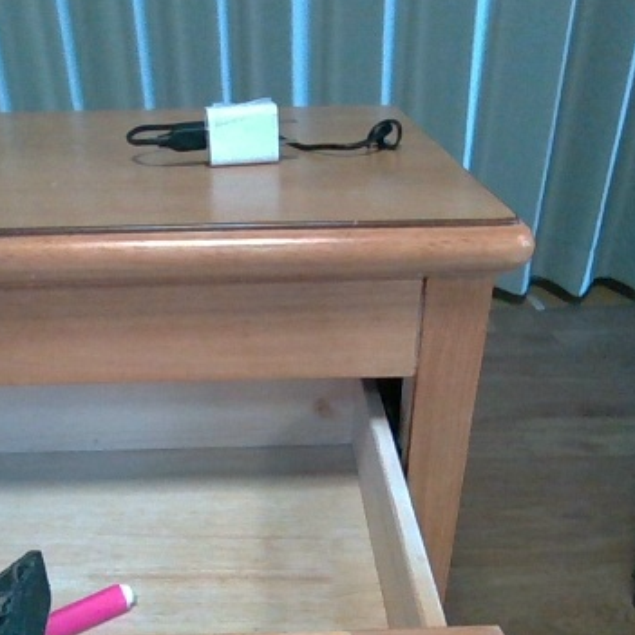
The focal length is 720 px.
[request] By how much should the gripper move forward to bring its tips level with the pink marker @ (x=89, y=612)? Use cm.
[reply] 20.7 cm.
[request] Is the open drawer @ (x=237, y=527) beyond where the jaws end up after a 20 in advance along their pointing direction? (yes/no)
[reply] No.
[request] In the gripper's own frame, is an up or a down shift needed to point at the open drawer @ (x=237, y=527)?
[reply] Down.
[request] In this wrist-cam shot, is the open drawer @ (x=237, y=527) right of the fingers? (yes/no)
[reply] No.
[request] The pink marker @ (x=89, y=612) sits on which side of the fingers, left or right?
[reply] Left.
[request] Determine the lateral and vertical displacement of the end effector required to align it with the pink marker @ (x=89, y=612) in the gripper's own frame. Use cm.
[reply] 10.8 cm to the left and 22.2 cm down.
